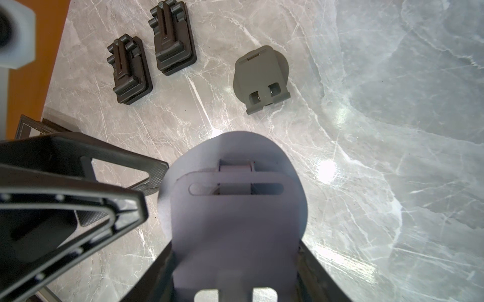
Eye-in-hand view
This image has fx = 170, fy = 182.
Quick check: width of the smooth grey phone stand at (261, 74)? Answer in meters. about 0.087 m
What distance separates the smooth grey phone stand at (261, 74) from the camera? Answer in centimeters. about 23.9 cm
